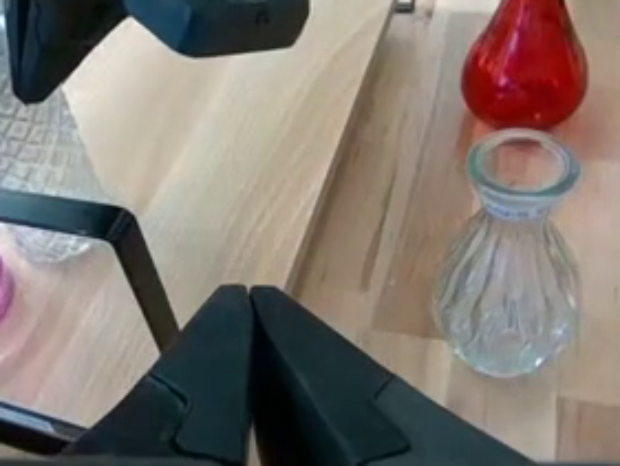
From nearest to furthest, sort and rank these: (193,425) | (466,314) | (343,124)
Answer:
(193,425)
(466,314)
(343,124)

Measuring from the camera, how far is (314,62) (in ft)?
1.454

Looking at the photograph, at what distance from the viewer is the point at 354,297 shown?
374 mm

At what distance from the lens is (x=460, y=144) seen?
44.7 centimetres

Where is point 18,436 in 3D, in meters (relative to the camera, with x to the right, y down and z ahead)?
(-0.132, 0.092, 0.311)

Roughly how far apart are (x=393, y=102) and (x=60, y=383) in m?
0.286

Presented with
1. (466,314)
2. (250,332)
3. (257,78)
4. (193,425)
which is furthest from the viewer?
(257,78)

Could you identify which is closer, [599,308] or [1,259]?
[1,259]

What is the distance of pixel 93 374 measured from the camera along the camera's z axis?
0.301 meters

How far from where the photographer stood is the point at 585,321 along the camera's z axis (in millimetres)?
354

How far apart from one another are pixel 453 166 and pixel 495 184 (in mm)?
171

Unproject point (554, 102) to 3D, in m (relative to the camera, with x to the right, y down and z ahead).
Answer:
(0.135, -0.074, 0.426)

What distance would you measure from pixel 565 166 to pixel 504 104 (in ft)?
0.563

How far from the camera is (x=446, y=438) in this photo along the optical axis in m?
0.066

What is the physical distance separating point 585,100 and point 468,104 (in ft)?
0.233

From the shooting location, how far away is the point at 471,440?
0.066 meters

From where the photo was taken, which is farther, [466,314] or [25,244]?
[25,244]

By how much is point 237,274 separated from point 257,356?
24.8 cm

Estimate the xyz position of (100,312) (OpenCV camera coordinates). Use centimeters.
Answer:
(-9.7, 3.7, 32.3)

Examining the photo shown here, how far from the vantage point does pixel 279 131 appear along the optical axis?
15.84 inches

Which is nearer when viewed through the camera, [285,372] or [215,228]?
[285,372]

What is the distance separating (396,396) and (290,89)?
1.211 feet

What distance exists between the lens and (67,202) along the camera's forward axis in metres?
0.175
